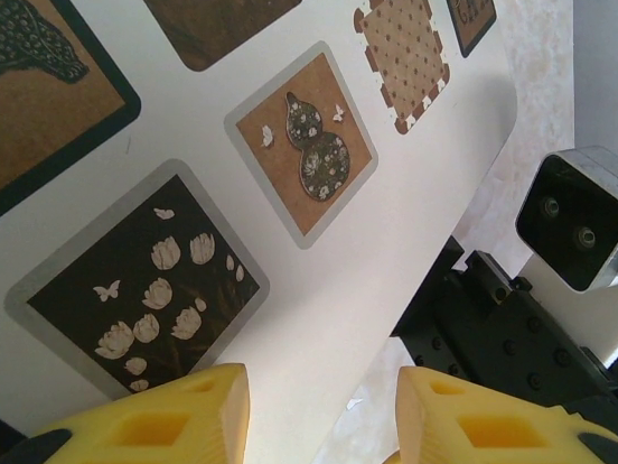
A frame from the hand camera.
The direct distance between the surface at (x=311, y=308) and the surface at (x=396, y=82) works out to seventy-two millimetres.
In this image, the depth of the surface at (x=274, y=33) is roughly one hundred millimetres.
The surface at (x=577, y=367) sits one hundred fifty-eight millimetres from the camera.
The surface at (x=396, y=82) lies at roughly one hundred thirty-one millimetres from the camera.
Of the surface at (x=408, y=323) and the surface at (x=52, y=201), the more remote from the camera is the surface at (x=408, y=323).
